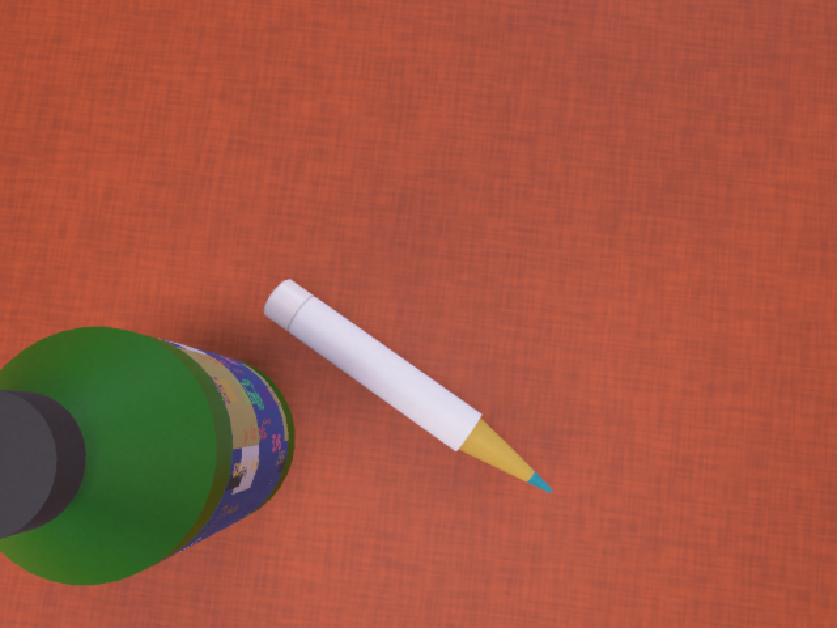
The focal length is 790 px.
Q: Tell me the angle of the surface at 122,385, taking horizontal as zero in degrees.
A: 58
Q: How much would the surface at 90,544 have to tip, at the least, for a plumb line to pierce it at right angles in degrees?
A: 58
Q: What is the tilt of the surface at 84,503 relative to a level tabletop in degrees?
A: 58
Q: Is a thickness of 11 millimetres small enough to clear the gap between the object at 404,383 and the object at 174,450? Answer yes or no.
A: yes
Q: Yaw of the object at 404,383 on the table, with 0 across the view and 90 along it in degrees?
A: 35
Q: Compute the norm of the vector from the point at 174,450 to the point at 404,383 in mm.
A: 118
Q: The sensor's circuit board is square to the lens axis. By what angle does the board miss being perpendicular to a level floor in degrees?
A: 82
